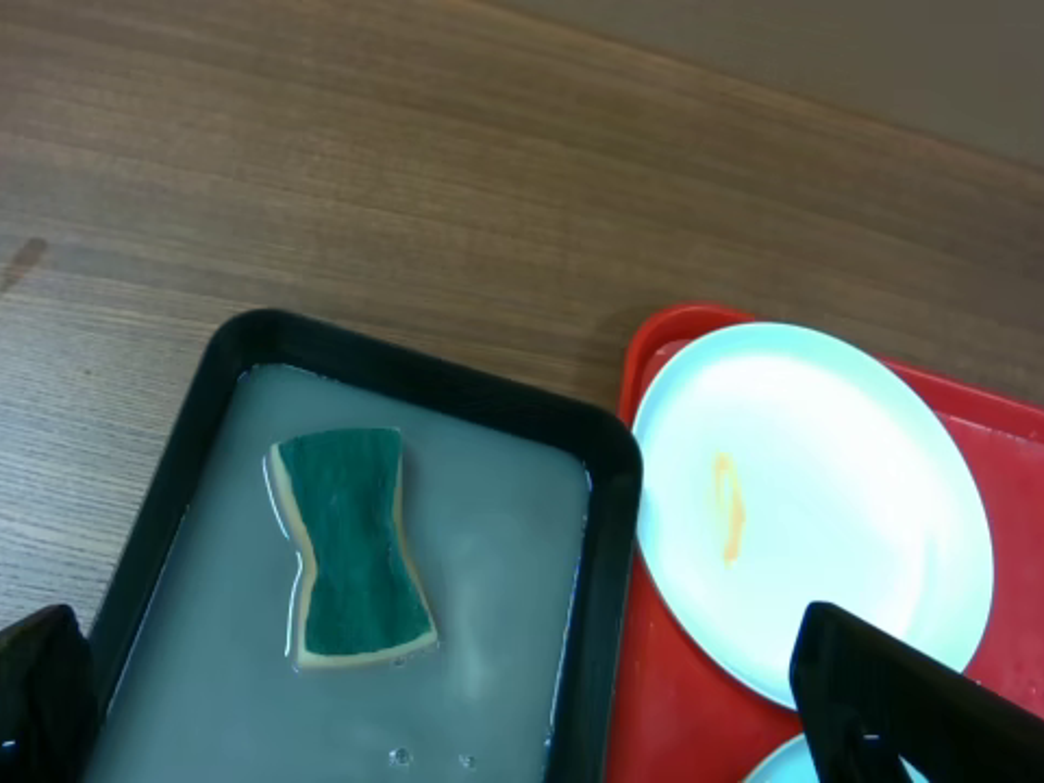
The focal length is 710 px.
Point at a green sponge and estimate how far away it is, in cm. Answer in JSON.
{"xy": [362, 620], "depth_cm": 26.6}
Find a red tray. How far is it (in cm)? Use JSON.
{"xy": [694, 727], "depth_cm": 30.1}
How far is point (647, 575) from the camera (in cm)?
31.9
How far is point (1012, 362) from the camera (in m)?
0.414
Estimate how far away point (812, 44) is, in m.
0.437
